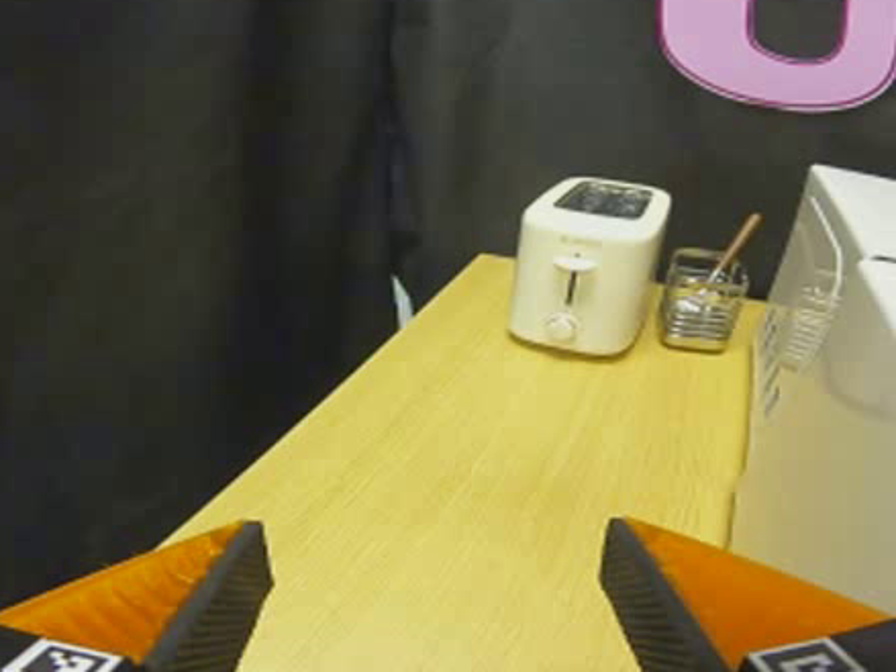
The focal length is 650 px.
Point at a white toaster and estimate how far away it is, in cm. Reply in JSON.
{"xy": [596, 221], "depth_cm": 56.2}
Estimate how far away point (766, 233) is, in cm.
68.3
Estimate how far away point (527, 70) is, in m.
0.71
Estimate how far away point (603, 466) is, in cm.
46.0
